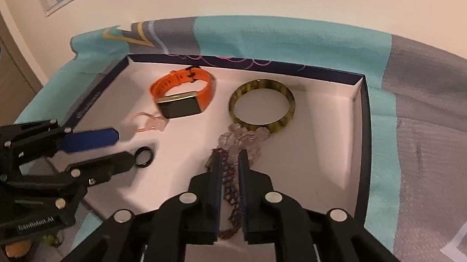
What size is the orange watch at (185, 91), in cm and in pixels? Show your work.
Real span ≈ 6.1 cm
Endpoints: (154, 99), (213, 85)
Apparent span = √((213 − 154)² + (99 − 85)²) = 61 px
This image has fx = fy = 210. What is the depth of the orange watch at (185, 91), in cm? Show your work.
Distance = focal length × real span ÷ apparent span = 210 × 6.1 ÷ 61 = 21.0 cm
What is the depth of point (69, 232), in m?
0.135
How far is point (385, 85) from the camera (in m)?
0.201
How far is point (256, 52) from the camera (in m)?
0.260
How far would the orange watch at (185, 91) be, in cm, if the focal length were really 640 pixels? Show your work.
Distance = focal length × real span ÷ apparent span = 640 × 6.1 ÷ 61 = 64.0 cm
